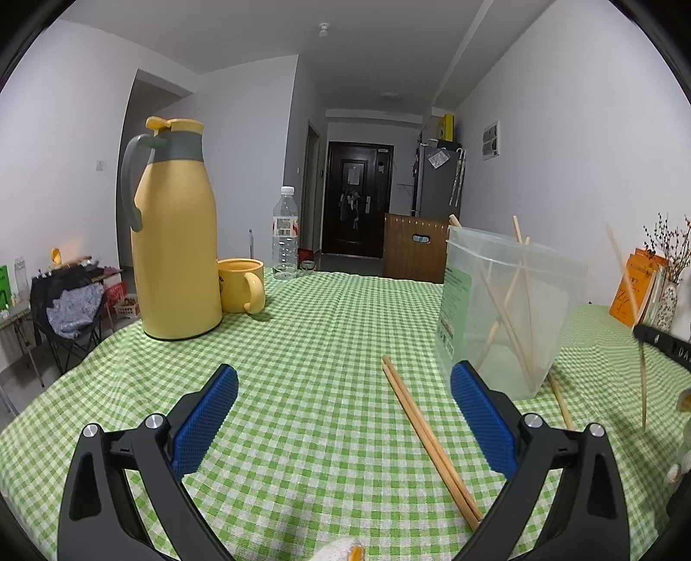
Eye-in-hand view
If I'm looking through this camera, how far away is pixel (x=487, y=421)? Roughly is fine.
I'd say 7 cm.

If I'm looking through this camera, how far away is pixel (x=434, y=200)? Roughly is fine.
I'd say 285 cm.

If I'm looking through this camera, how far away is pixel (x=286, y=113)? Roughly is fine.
I'd say 227 cm.

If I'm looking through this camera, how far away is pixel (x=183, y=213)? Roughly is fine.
I'd say 28 cm.

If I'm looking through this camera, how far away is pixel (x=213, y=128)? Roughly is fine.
I'd say 235 cm.

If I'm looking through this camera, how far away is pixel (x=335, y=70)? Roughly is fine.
I'd say 242 cm.

